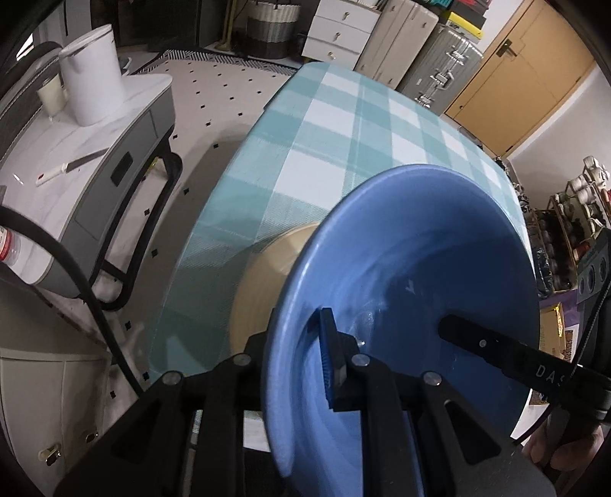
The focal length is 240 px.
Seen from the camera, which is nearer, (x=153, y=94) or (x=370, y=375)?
(x=370, y=375)

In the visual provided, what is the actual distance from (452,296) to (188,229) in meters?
0.690

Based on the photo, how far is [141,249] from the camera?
0.571 m

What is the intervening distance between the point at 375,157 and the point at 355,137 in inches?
1.76

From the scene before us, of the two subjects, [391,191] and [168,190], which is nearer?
[391,191]

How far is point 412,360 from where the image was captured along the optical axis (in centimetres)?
14.2

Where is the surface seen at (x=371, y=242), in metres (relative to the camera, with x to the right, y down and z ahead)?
(0.035, -0.006, 0.119)

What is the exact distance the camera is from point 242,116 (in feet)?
2.865

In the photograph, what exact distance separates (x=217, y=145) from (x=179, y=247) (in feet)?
1.384

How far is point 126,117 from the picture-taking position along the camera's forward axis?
1.093ft

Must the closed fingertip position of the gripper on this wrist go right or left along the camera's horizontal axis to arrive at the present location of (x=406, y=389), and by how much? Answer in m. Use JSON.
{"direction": "right", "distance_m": 0.034}

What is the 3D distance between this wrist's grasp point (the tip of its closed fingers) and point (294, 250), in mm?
65

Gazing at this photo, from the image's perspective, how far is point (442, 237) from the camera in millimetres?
125

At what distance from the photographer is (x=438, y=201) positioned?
0.106 meters

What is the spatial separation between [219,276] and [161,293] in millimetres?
495

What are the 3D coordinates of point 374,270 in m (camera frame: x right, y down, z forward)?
(0.042, 0.010, 0.135)

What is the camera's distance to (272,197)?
0.244 meters

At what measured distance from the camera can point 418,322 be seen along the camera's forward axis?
0.147 m

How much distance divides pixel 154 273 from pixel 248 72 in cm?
119.9

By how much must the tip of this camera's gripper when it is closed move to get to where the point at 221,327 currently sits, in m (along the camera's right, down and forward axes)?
(-0.070, 0.028, 0.055)

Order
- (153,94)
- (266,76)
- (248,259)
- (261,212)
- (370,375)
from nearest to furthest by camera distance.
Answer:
(370,375) → (248,259) → (261,212) → (153,94) → (266,76)

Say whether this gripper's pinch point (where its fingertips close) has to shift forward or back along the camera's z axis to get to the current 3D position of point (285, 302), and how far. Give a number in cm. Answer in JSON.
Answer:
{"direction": "back", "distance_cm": 6.5}

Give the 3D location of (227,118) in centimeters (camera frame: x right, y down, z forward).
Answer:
(-32.7, -57.6, 84.7)

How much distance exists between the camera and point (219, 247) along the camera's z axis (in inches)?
8.25

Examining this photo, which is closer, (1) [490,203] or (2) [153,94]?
(1) [490,203]

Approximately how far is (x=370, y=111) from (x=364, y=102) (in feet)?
0.102

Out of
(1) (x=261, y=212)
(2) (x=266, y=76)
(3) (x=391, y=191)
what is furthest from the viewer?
(2) (x=266, y=76)
